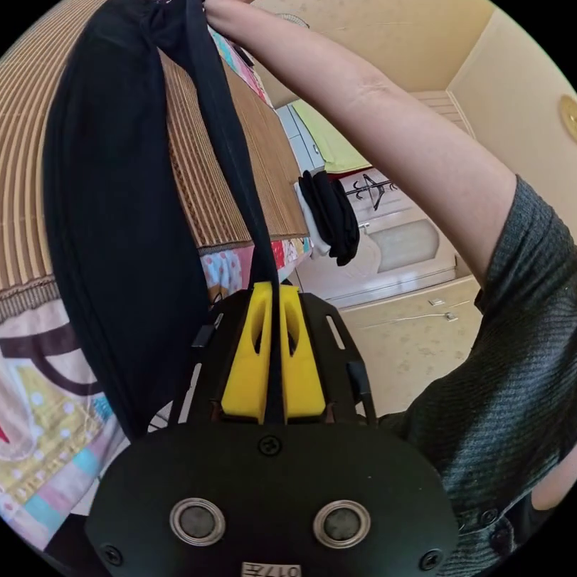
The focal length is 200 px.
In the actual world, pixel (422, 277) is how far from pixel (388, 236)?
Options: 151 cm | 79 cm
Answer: 79 cm
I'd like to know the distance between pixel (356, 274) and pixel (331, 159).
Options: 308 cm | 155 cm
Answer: 155 cm
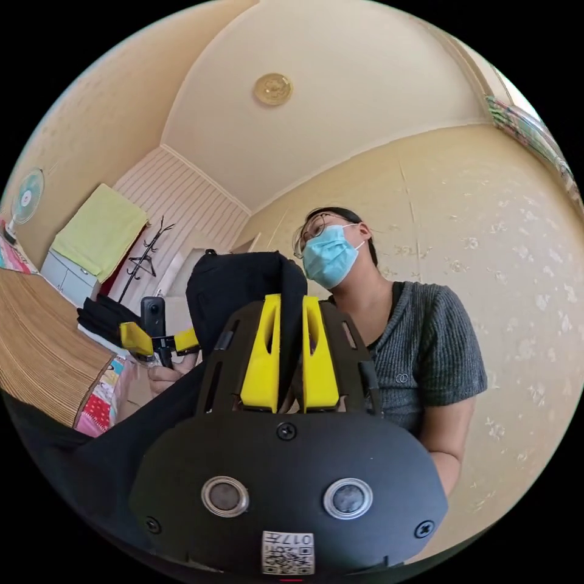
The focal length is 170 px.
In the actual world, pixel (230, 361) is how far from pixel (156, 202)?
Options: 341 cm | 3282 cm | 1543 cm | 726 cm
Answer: 341 cm
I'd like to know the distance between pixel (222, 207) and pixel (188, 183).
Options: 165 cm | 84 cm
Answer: 84 cm
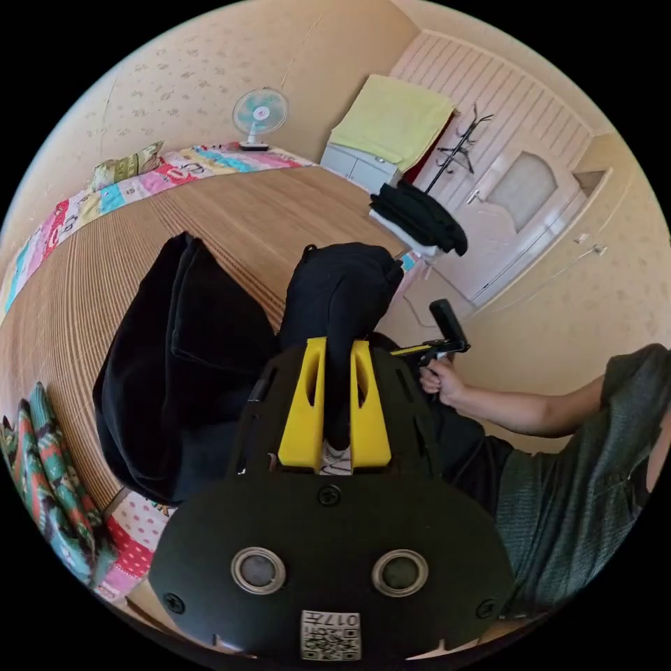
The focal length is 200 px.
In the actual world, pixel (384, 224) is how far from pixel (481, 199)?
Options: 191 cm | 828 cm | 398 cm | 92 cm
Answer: 191 cm
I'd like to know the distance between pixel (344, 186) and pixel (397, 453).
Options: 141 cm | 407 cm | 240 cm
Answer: 141 cm
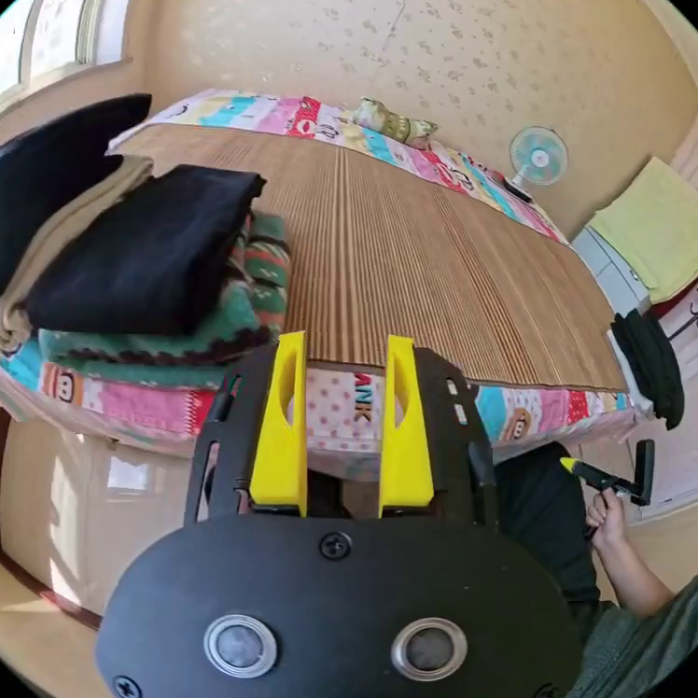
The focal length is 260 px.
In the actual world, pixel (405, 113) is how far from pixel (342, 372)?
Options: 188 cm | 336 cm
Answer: 188 cm
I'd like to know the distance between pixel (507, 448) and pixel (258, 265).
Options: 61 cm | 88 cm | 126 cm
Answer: 61 cm
